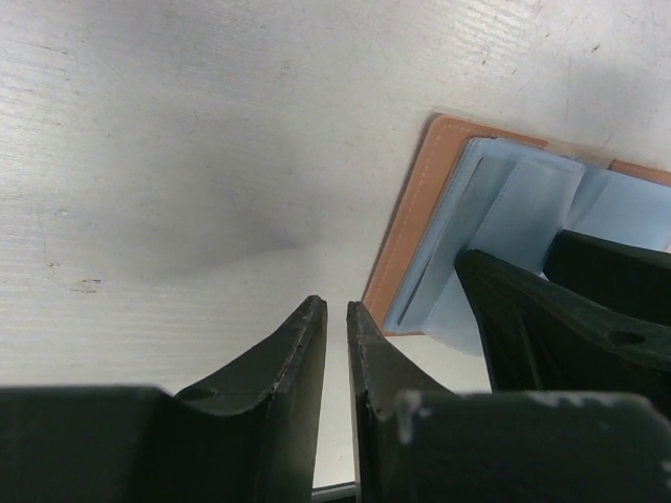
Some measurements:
How do the spot at (210, 145) and the spot at (612, 59) compare, which is closer to the camera?
the spot at (210, 145)
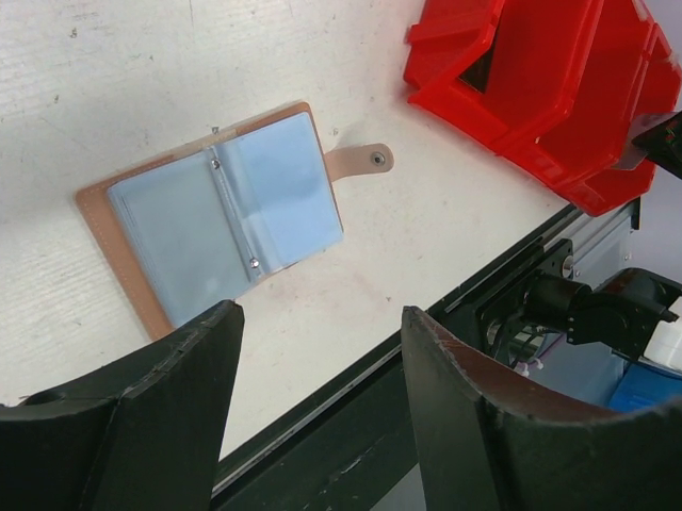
How do the spot at (117, 214) and the spot at (350, 411) compare, which is closer to the camera?
the spot at (117, 214)
